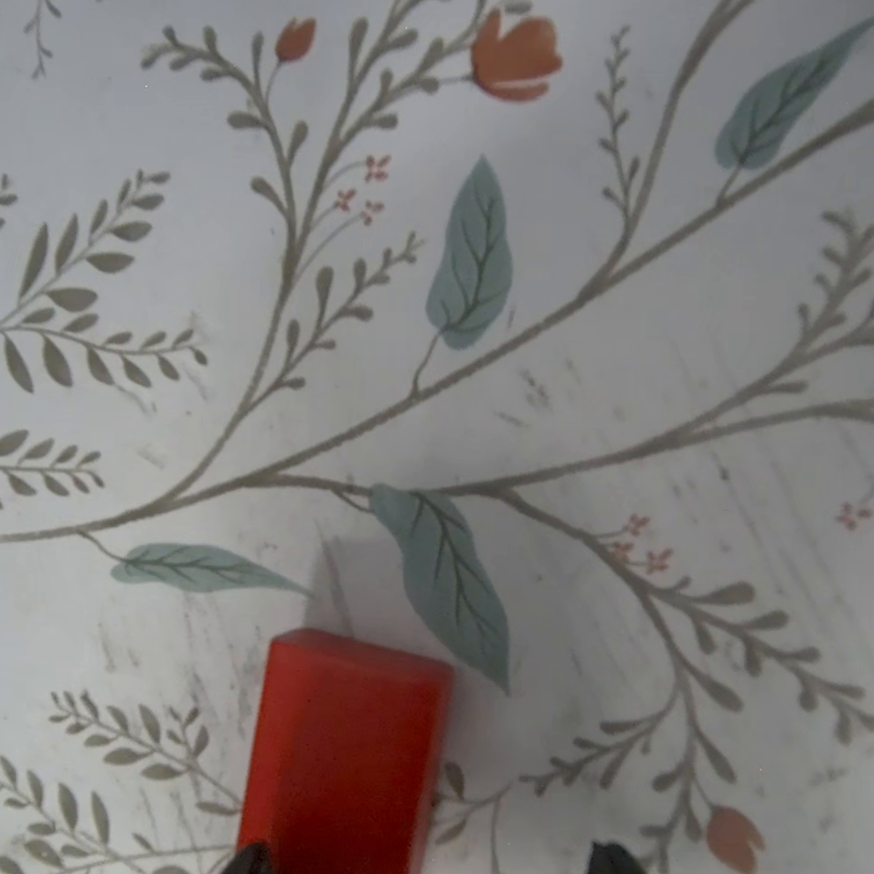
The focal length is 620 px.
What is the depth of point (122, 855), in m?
0.12
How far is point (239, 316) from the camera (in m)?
0.12
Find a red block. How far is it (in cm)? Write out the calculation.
Pixel: (351, 718)
Edges: (239, 837), (419, 868)
Apparent span = sqrt((419 - 239)^2 + (868 - 837)^2) = 183 px
Actual span: about 3.0 cm
Distance = focal length * actual span / apparent span = 620 * 3.0 / 183 = 10.2 cm
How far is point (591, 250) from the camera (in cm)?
10.8
